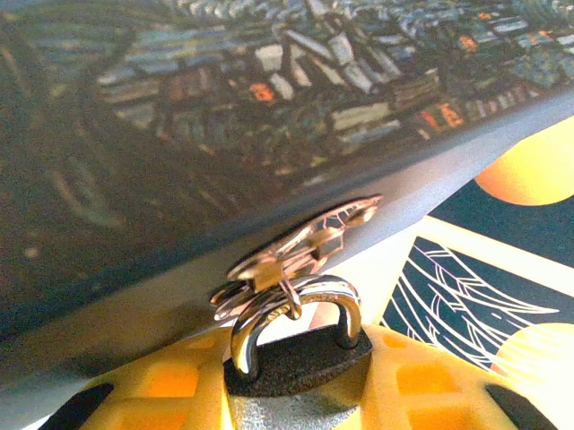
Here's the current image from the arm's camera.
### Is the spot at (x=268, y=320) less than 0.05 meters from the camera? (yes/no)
no

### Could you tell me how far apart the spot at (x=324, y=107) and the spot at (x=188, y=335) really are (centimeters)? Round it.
about 6 centimeters

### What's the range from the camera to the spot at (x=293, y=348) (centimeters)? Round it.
about 8 centimeters

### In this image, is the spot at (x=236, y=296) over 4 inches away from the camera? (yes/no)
no

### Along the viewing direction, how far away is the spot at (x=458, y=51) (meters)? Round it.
about 0.07 meters

